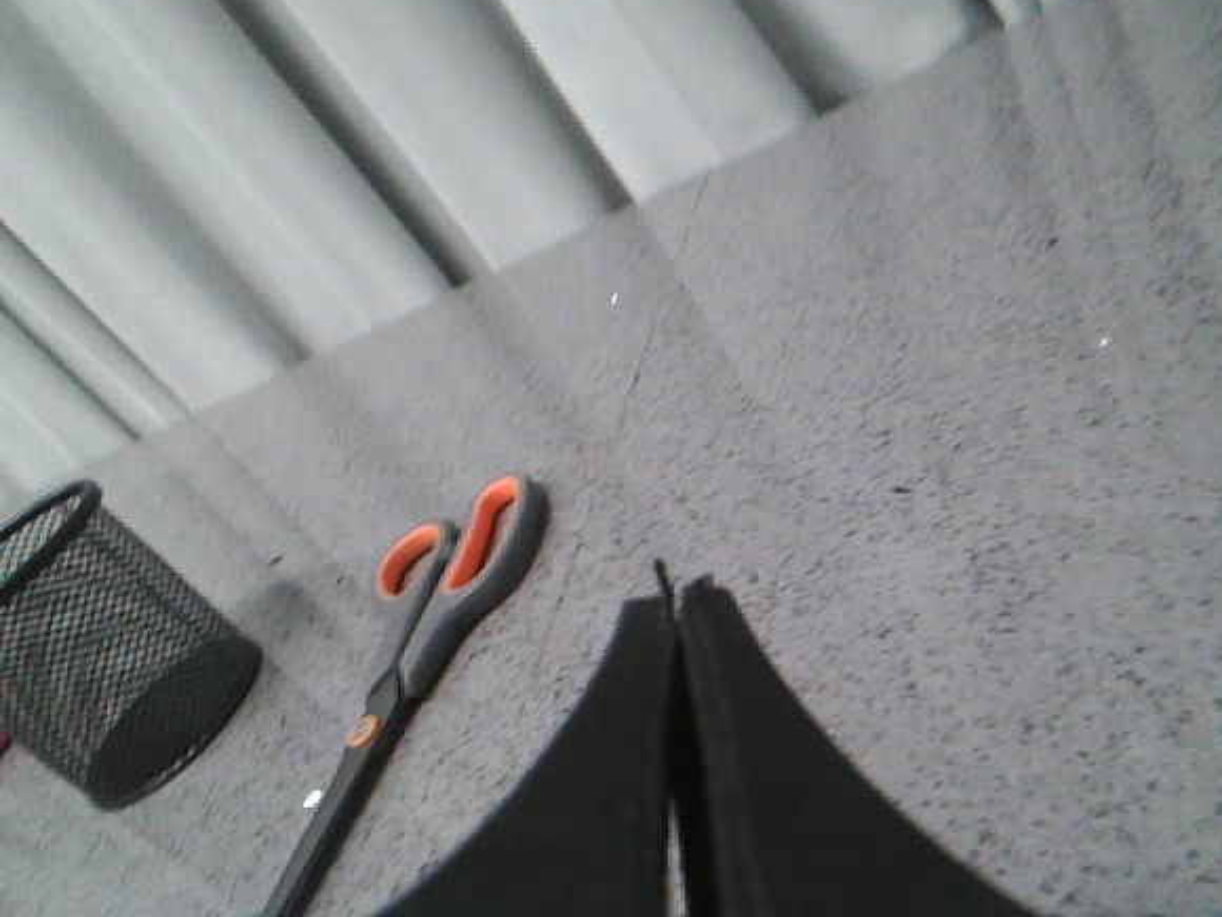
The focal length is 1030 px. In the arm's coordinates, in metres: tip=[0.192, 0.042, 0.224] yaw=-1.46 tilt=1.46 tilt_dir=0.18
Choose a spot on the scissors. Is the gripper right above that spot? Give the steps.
Scissors: pixel (411, 652)
Going straight down, the gripper lands: below the picture
Error right in the picture ≈ -0.162 m
Error up in the picture ≈ 0.181 m
Picture right, in the arm's axes = (cos(yaw), sin(yaw)) = (cos(-1.46), sin(-1.46)) = (0.111, -0.994)
Picture up, in the arm's axes = (-sin(yaw), cos(yaw)) = (0.994, 0.111)
Move = error right × picture right + error up × picture up = -0.162 × (0.111, -0.994) + 0.181 × (0.994, 0.111) = (0.162, 0.181) m
Goal = tip + move = (0.192, 0.042) + (0.162, 0.181) = (0.354, 0.223) m
Distance to move = √(0.162² + 0.181²) = 0.243 m
Lined up (within 0.02 m)? 0.243 ≥ 0.02, so no
